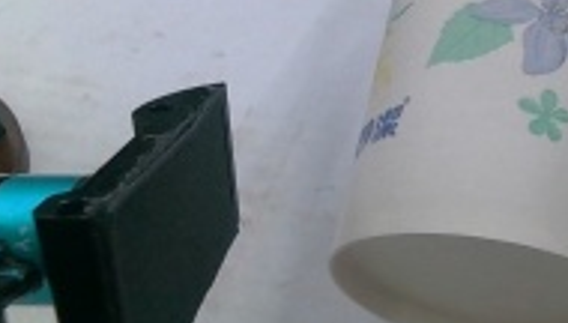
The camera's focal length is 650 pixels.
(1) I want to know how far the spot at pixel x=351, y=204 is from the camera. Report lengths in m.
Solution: 0.109 meters
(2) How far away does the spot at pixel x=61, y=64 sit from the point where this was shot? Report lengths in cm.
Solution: 30.6 centimeters
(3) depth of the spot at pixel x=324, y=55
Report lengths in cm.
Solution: 30.9 centimeters
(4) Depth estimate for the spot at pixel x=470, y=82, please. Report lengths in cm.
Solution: 10.2 centimeters
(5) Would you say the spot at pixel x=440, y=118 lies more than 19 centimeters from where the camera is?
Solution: no
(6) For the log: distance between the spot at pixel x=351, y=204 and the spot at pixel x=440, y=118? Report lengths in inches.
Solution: 0.8 inches
